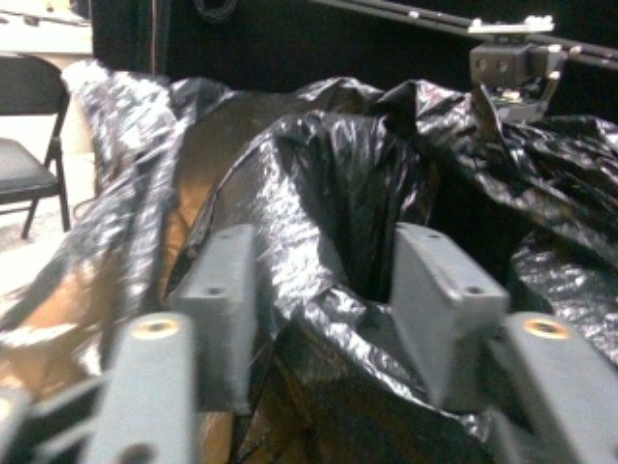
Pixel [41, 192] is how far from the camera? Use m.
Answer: 1.19 meters
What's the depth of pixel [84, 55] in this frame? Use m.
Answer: 1.62 meters
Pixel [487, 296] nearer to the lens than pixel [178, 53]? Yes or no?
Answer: yes
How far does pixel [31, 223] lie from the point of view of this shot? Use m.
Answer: 1.57 meters
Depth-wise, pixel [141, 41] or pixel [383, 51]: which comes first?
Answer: pixel [383, 51]
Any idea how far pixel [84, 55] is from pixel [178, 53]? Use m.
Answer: 0.39 meters
